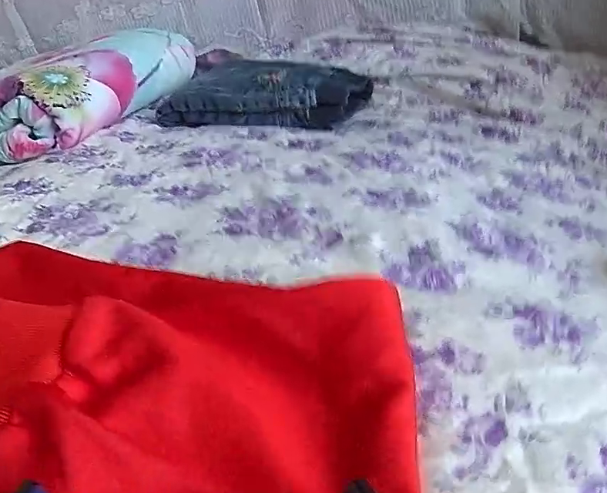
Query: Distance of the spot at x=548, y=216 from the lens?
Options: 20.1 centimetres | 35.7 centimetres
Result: 35.7 centimetres
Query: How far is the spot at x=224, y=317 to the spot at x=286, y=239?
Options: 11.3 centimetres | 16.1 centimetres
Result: 11.3 centimetres
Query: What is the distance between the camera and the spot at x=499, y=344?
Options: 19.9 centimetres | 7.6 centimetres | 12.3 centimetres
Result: 19.9 centimetres
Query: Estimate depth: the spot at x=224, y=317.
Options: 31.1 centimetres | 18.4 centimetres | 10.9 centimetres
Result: 18.4 centimetres
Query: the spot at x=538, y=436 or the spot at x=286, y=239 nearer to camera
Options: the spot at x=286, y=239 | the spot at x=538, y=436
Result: the spot at x=538, y=436
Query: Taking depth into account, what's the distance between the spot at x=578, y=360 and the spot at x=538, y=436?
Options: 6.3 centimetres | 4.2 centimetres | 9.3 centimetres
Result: 6.3 centimetres
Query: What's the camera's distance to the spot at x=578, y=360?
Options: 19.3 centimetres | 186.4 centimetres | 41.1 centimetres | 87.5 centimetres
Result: 19.3 centimetres
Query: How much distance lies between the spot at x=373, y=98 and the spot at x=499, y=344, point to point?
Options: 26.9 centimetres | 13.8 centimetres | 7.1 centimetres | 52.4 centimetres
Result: 52.4 centimetres
